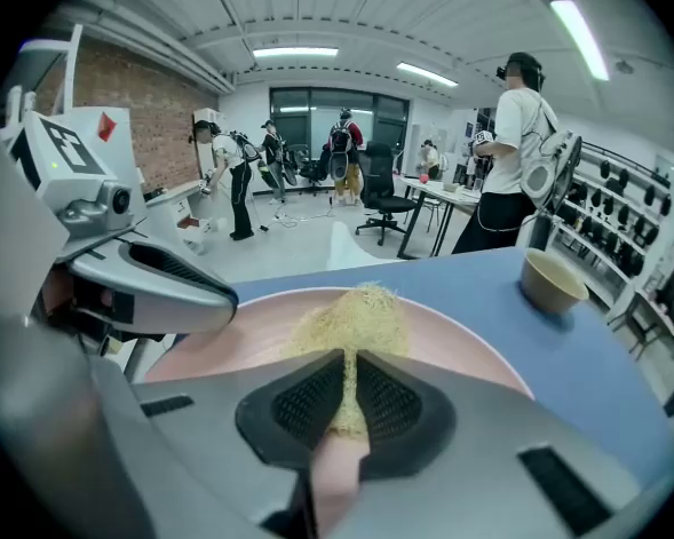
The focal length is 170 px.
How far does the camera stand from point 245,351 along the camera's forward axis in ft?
0.390

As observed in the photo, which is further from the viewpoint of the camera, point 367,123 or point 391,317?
point 367,123

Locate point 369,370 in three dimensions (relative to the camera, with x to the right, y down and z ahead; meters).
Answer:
(0.018, 0.059, 0.091)

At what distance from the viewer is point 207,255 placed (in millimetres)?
1797

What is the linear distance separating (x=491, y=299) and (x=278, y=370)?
23.9 cm

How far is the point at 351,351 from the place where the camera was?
11.2 centimetres

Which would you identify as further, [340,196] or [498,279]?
[340,196]

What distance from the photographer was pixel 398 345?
115 mm

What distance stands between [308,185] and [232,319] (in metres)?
4.277

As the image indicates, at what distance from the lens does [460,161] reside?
3652mm

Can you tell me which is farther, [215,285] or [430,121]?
[430,121]

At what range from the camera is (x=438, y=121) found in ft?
10.046

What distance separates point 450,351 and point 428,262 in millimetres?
148

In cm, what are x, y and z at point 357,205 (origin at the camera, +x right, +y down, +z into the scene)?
(35.7, -113.9, 291.7)

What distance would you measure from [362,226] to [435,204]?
104.2 cm

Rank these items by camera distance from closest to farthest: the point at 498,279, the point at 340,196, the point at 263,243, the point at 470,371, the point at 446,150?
the point at 470,371
the point at 498,279
the point at 263,243
the point at 340,196
the point at 446,150

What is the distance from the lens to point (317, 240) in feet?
6.465

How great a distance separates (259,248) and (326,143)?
3185 mm

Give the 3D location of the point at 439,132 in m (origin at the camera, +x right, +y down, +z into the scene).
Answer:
(2.507, -3.438, 3.128)

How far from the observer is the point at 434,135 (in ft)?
10.394

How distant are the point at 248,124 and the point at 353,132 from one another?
8.947 ft

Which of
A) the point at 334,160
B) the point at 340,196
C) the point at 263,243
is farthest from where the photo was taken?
the point at 340,196

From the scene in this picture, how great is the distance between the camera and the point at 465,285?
0.618ft
